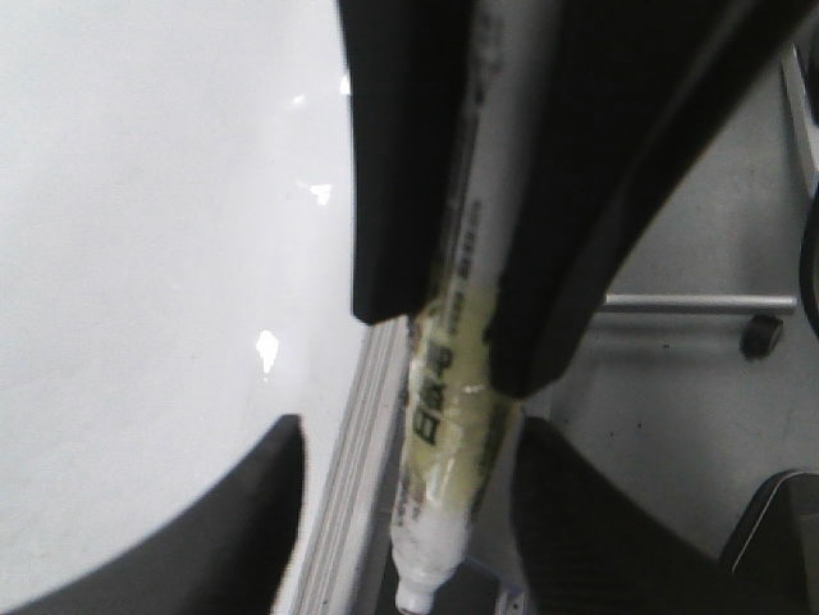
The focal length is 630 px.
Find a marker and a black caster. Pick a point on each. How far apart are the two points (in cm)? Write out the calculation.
Marker: pixel (442, 437), depth ≈ 10.0 cm
Black caster: pixel (763, 336), depth ≈ 98.8 cm
Offset across the image ≈ 54.6 cm
Depth offset = 98.8 − 10.0 = 88.8 cm
Distance = √(offset across the image² + depth offset²) = √(54.6² + 88.8²) = 104.2 cm
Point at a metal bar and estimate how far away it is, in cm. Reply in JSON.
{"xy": [677, 305], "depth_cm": 106.3}
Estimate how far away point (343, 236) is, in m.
0.246
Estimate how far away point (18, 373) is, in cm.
18.4
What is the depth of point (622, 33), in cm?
7.2
